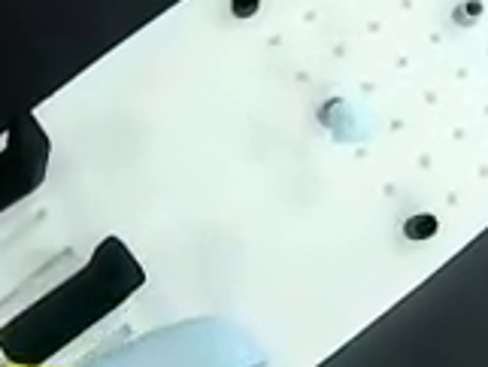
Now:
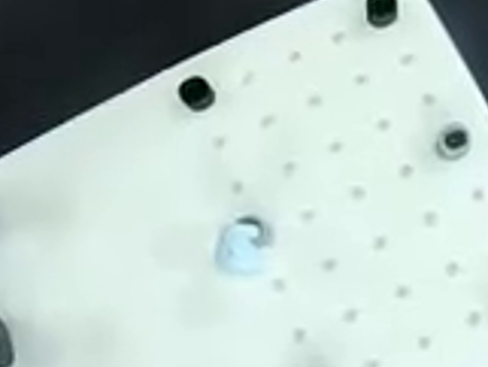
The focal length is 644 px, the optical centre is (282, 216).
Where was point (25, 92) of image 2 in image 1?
[45, 32]
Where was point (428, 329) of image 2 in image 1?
[485, 160]
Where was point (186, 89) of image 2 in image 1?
out of view
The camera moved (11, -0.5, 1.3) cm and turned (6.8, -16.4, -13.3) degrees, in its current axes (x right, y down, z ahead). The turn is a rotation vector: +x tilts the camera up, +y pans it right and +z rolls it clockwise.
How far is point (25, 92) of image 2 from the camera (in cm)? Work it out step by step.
In image 1: (45, 32)
Lens distortion: too large to triangulate
Depth by eye: about 27.7 cm
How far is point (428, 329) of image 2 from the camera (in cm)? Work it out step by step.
In image 1: (485, 160)
Lens distortion: too large to triangulate
Depth by eye: about 22.2 cm
